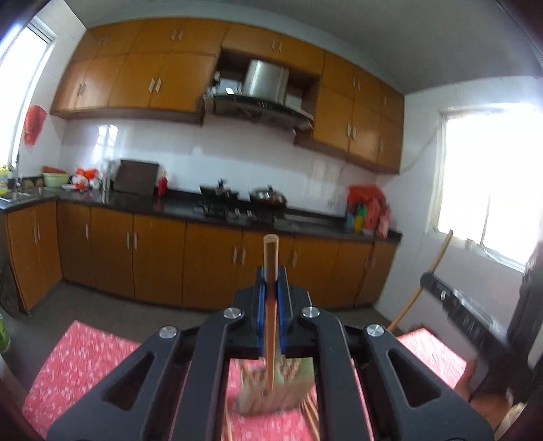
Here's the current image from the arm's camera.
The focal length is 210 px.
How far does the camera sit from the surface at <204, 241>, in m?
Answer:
Close to 1.330 m.
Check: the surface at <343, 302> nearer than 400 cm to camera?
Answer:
Yes.
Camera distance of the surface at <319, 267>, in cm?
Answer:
It's roughly 160.7 cm from the lens.
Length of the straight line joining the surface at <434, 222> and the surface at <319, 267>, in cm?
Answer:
Around 122.6 cm.
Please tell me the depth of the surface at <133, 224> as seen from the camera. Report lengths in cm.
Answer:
That's 117.1 cm.
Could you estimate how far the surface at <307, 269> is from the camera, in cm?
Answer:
I'd say 158.2 cm.
